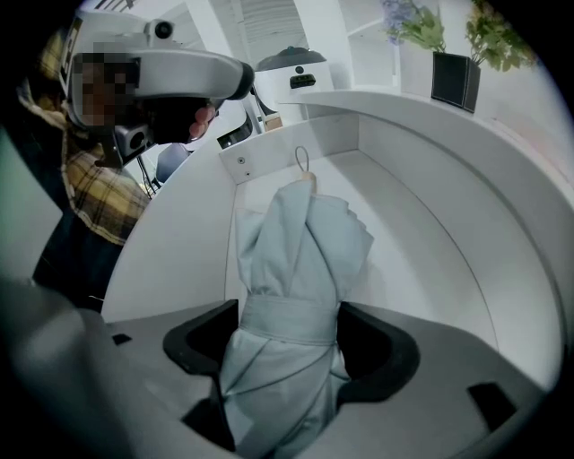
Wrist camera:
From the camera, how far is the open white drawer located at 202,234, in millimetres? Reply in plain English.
It's about 144mm away.
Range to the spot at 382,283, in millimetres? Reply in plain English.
Roughly 115mm.
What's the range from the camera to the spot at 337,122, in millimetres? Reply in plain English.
Its depth is about 209mm.
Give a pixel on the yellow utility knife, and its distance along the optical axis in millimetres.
I can't spot any yellow utility knife.
